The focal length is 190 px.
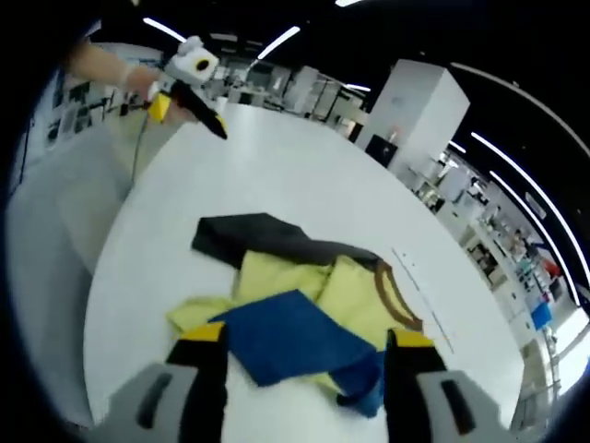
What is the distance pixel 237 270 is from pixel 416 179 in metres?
3.151

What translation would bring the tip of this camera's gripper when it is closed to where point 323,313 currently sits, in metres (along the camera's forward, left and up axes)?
(0.084, -0.011, -0.033)

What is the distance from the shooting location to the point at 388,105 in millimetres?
2360

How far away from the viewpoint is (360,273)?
0.326m

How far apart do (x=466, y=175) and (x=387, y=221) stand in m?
2.117

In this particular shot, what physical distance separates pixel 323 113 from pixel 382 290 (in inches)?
263.69

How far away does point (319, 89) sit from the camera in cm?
487.4

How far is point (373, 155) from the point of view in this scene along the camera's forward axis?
246.9cm

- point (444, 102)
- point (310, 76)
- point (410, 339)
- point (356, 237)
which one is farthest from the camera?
point (310, 76)

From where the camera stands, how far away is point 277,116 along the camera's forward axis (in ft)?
4.098

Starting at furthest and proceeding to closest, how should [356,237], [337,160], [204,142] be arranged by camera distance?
1. [337,160]
2. [204,142]
3. [356,237]

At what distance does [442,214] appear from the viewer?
74.10 inches

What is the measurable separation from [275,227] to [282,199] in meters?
0.115

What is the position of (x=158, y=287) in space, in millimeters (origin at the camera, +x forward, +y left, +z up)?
(179, 177, -61)

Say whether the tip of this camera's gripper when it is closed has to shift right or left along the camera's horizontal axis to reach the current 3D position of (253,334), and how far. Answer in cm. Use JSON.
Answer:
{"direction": "left", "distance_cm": 6.0}

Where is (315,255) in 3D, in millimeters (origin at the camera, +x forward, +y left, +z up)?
(285, -17, -27)

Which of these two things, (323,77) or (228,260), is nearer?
(228,260)

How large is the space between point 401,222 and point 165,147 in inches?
30.51

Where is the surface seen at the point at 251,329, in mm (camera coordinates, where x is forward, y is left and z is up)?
(167, 51, -89)

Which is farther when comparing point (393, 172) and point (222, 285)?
point (393, 172)

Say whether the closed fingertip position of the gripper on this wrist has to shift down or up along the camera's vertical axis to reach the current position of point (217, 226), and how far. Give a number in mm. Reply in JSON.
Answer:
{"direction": "up", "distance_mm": 71}

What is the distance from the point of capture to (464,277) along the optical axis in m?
0.518

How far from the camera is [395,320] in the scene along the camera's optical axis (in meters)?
0.273

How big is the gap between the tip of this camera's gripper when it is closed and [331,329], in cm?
8.4

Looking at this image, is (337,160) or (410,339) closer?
(410,339)

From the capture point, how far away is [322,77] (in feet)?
15.113

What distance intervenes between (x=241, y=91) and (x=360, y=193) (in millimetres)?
5445
